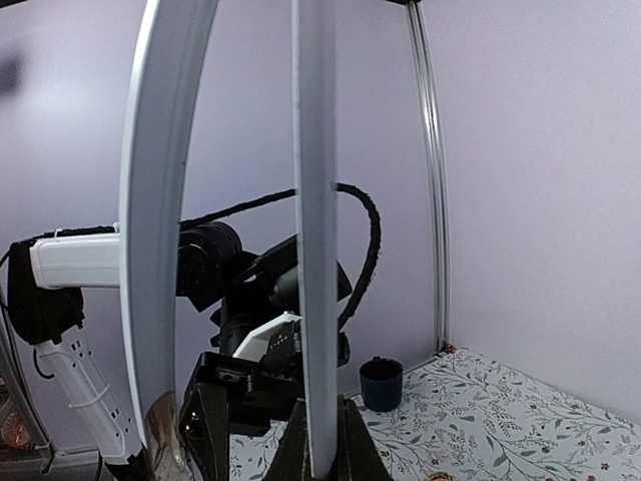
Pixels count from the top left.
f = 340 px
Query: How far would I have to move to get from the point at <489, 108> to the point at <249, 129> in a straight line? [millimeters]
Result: I get 510 mm.
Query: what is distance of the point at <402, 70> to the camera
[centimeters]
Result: It's about 76.2 cm away.
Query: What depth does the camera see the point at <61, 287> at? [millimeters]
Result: It's 293 mm away.
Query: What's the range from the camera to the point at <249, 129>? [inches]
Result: It's roughly 24.3 in from the lens.
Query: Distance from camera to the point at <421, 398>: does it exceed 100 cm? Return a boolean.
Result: False
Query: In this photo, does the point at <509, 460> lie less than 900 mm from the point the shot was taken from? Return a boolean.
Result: True
